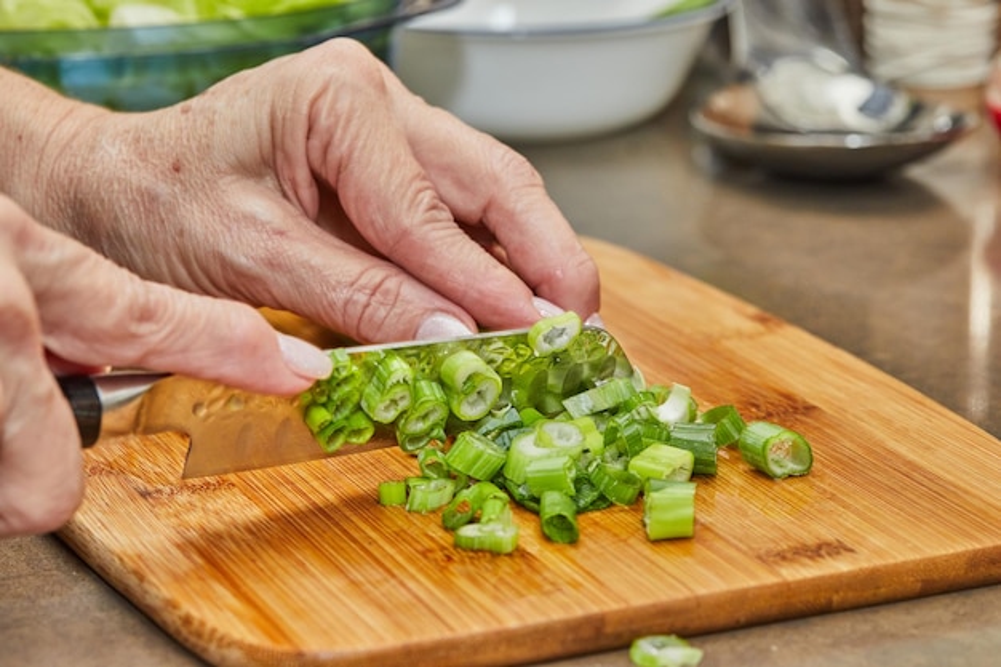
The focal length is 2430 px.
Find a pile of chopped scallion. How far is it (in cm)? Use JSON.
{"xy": [538, 432], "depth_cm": 66.7}
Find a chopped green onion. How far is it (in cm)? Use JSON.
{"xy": [776, 450], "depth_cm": 67.5}
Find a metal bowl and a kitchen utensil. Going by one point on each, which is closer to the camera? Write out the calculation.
Metal bowl: at (827, 144), depth ~ 94.1 cm
Kitchen utensil: at (237, 413), depth ~ 64.6 cm
Depths: 64.6 < 94.1
Closer: kitchen utensil
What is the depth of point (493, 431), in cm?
67.9
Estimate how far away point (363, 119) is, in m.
0.715
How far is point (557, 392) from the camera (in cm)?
69.2
